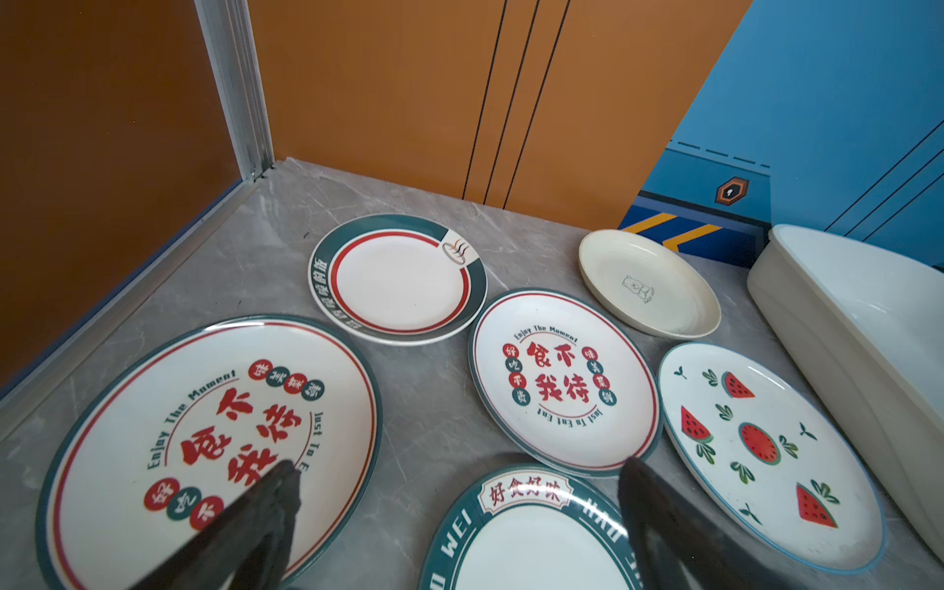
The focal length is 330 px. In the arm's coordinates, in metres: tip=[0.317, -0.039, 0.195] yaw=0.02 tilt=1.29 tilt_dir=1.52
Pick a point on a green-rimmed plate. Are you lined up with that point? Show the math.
Green-rimmed plate: pixel (532, 529)
Going straight down, the gripper lands at: (396, 586)
Gap right in the picture ≈ 0.100 m
Gap up in the picture ≈ 0.033 m
Picture right, in the arm's axes = (cos(yaw), sin(yaw)) = (cos(0.02), sin(0.02)) = (1.000, 0.020)
Picture up, in the arm's axes = (-sin(yaw), cos(yaw)) = (-0.020, 1.000)
Move = gap right × picture right + gap up × picture up = 0.100 × (1.000, 0.020) + 0.033 × (-0.020, 1.000) = (0.099, 0.035) m
Goal = tip + move = (0.317, -0.039) + (0.099, 0.035) = (0.416, -0.004) m
Distance to move = √(0.099² + 0.035²) = 0.105 m
Lined up (within 0.02 m)? 0.105 ≥ 0.02, so no
